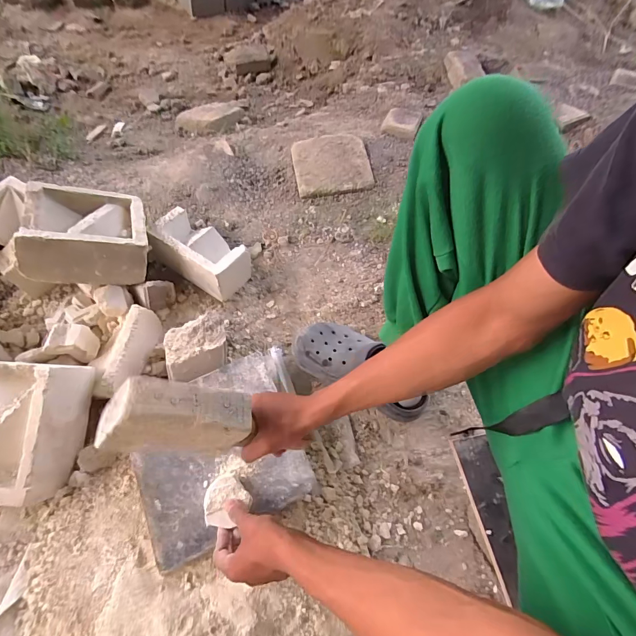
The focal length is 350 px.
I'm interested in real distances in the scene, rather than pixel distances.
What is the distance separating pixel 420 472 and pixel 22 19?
8.148 feet

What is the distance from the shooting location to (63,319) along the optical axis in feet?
2.208

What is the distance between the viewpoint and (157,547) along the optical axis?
0.484 meters

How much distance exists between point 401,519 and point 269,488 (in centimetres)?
23.3

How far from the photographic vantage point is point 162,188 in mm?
906

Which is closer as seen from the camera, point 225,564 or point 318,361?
point 225,564

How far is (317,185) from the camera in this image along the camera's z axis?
89.3 cm

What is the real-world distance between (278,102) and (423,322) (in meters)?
1.440

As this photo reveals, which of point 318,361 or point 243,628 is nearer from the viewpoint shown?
point 243,628

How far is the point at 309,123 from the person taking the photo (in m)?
1.107

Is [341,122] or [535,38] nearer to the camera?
[341,122]

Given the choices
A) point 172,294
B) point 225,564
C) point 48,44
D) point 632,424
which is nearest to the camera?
point 632,424

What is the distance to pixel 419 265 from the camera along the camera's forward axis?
41.9 cm

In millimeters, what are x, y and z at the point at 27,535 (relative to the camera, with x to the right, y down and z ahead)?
(-437, 327, 534)

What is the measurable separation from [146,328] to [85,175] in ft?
1.770

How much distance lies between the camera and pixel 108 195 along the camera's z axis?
0.731m

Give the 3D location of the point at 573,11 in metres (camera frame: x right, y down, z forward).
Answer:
(1.098, -1.318, 1.480)

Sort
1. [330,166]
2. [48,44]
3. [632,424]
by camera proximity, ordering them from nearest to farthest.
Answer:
1. [632,424]
2. [330,166]
3. [48,44]

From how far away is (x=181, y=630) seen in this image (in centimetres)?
43.8

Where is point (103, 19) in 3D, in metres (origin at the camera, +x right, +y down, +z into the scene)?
(-1.086, -1.509, 1.760)

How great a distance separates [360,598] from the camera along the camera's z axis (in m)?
0.305

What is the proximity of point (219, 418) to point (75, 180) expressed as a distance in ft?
2.801

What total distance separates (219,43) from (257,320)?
171.1cm
